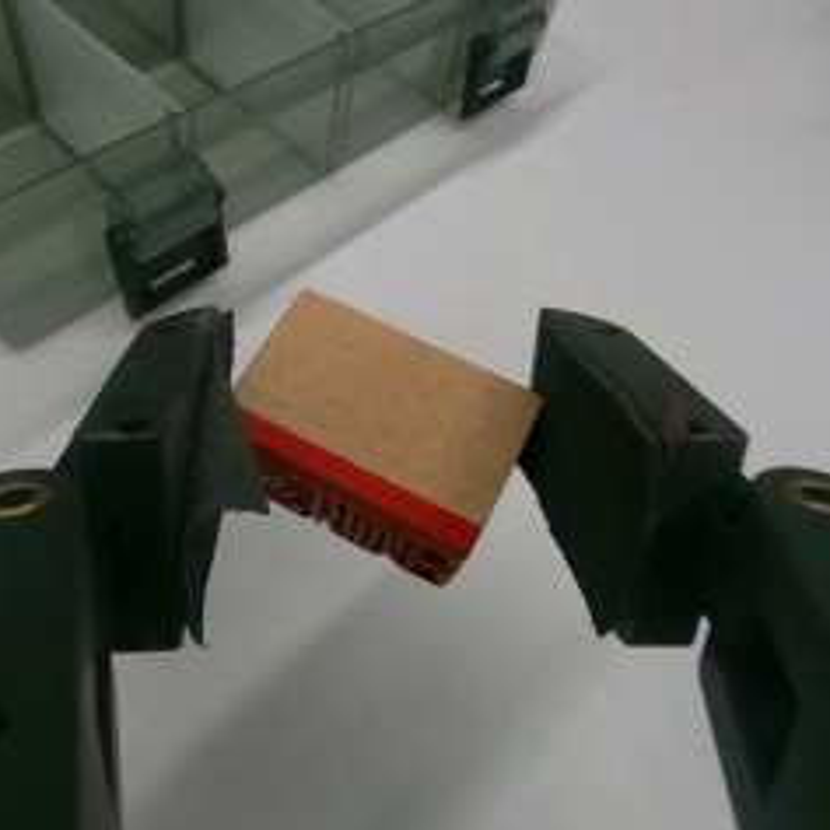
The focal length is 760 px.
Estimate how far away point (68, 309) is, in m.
0.167
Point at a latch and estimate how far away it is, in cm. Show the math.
Location: (166, 232)
Edges: (110, 250), (220, 214)
Size in pixels = sqrt((220 - 110)^2 + (250 - 214)^2) = 116 px
Physical size ≈ 2.5 cm
Distance from the camera = focal length * physical size / size in pixels = 760 * 2.5 / 116 = 16.4 cm
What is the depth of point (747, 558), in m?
0.073
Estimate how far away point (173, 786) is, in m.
0.127
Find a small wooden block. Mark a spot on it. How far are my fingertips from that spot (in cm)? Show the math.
Where the fingertips would meet: at (374, 387), depth ≈ 10.8 cm
Small wooden block: at (386, 429), depth ≈ 9.9 cm
Ahead = object depth - fingertip depth = 9.9 - 10.8 = -0.9 cm
Right of the fingertips ≈ 0.1 cm
Down from the fingertips ≈ 0.6 cm
Distance = sqrt(ahead^2 + right^2 + down^2) = sqrt((-0.9)^2 + 0.1^2 + 0.6^2) = 1.1 cm
